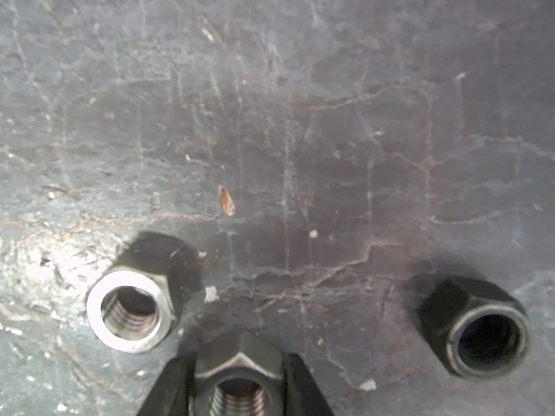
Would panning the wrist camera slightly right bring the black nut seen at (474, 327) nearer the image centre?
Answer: yes
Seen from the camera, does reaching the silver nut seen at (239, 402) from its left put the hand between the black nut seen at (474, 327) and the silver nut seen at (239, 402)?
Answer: no
